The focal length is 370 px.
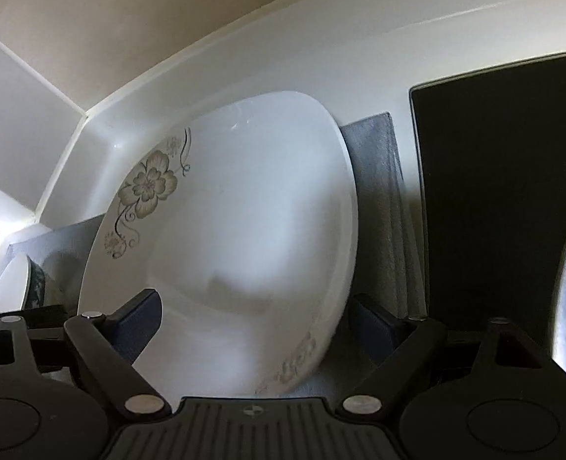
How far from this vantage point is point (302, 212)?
207 millimetres

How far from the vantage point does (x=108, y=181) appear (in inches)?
15.08

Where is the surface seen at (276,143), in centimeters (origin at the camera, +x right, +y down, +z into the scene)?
(-0.4, -5.3, 22.2)

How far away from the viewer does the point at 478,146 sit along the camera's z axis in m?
0.170

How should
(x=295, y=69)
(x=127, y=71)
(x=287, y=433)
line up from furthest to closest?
(x=127, y=71) > (x=295, y=69) > (x=287, y=433)

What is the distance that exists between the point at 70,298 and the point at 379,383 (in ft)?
1.043

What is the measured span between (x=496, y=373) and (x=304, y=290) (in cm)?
12.3

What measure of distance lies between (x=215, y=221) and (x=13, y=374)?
19.2 cm

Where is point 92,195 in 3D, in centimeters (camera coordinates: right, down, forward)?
(-22.2, -3.9, 38.7)

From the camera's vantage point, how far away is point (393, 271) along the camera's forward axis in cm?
16.0

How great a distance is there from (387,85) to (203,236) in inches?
6.30

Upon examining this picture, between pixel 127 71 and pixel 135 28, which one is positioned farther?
pixel 127 71

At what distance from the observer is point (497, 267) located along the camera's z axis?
0.465 feet

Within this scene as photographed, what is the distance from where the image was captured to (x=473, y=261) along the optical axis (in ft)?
0.489

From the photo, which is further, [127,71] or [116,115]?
[116,115]

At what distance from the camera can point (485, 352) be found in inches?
2.85

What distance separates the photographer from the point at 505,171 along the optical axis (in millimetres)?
157

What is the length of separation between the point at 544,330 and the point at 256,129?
199 millimetres

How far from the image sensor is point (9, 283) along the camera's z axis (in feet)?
0.943

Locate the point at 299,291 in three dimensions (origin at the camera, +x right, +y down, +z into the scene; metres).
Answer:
(0.008, 0.031, 0.183)

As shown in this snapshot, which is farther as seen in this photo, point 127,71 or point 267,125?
point 127,71

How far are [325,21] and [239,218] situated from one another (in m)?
0.169

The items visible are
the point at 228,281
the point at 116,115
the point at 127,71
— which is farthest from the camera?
the point at 116,115
